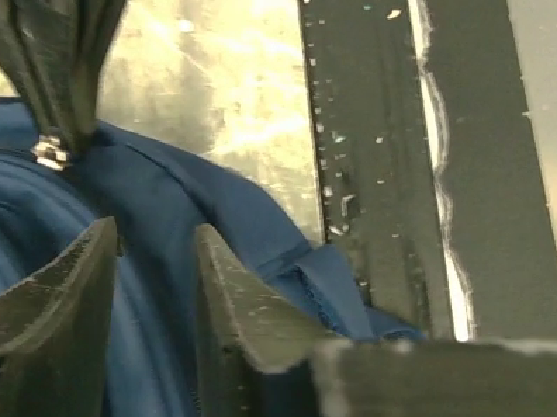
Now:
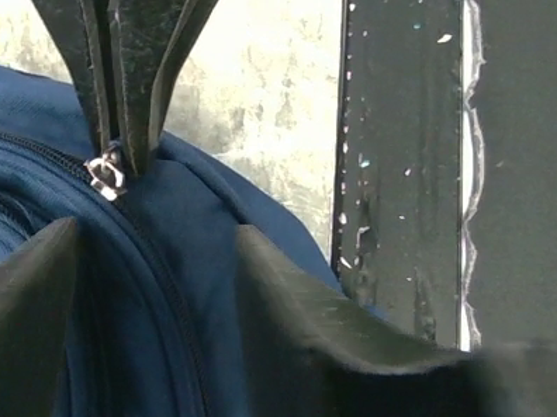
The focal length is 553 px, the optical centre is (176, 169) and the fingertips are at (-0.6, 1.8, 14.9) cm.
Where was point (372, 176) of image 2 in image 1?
[347, 149]
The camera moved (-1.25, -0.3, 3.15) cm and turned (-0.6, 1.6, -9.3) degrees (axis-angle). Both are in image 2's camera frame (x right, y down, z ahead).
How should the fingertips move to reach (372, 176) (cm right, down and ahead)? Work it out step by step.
Match in image 1: (347, 149)
Lens distortion: small
Without the rotation = (347, 149) rotated by (0.6, -1.6, 9.3) degrees = (332, 170)
Parallax in x = 332 − 372 = -40 px
Pixels from centre = 332 − 176 = 156 px
Depth = (focal length × move right − pixels from centre × move ahead) / parallax = (553 × (-1.25) − 156 × 3.15) / (-40) = (-691.25 − 491.4) / (-40) = -1182.65 / (-40) = 29.6 cm
Right of the camera = (x − centre x) × depth / focal length = (372 − 176) × 29.6 / 553 = 10.5 cm
Down from the camera = (y − centre y) × depth / focal length = (176 − 169) × 29.6 / 553 = 0.4 cm
Offset = (right, down, depth) − fingertips = (10.5, 0.4, 29.6) − (-0.6, 1.8, 14.9) = (11.1, -1.4, 14.7) cm
If I closed now, would that point be between the fingertips? no
